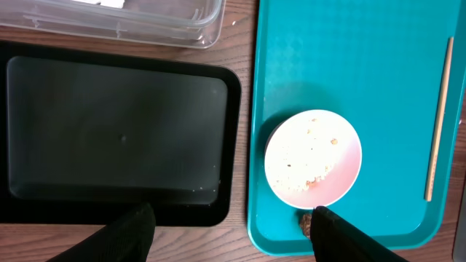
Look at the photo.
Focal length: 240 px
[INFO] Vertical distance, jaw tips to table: 212 mm.
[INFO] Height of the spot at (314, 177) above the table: 18 mm.
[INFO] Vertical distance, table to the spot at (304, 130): 17 mm.
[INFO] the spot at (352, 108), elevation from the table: 0 mm.
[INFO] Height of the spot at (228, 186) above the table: 20 mm.
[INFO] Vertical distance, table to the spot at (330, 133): 19 mm.
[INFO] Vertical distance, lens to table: 301 mm.
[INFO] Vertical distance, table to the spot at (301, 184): 19 mm.
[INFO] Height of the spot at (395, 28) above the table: 0 mm.
